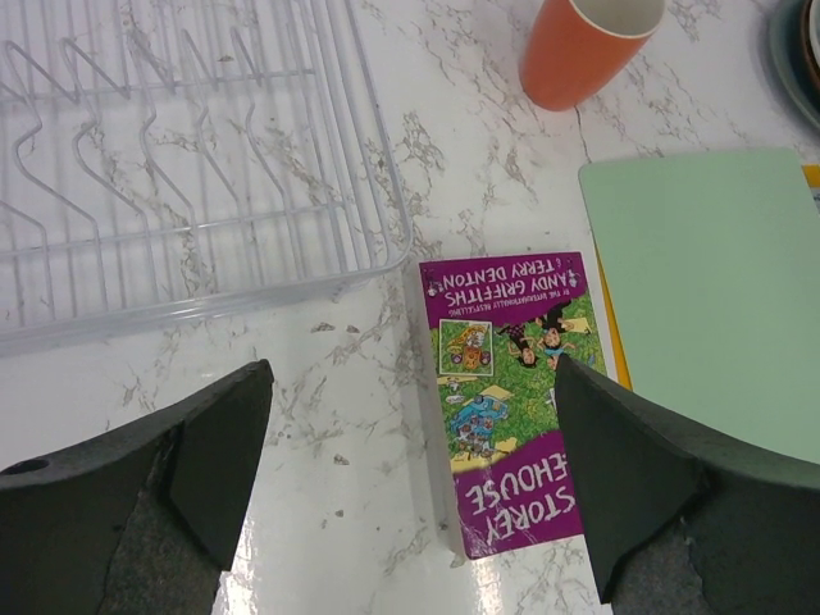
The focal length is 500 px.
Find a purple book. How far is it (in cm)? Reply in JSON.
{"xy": [513, 385], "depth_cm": 34.6}
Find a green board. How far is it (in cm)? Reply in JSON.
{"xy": [718, 295], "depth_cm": 41.5}
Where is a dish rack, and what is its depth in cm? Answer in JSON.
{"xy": [180, 154], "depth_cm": 36.4}
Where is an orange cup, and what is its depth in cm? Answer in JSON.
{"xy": [583, 45], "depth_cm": 35.3}
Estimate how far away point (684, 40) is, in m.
0.49
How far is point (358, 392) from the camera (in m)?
0.35
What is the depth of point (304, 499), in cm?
32.5
